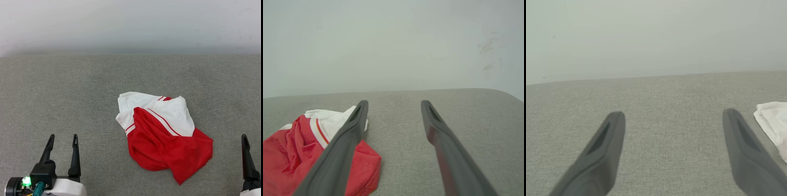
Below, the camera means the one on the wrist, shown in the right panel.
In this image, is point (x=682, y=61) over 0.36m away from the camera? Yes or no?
yes
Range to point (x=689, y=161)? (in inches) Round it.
10in
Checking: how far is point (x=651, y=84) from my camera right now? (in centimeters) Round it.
45cm
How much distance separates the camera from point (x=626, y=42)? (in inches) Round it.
26in
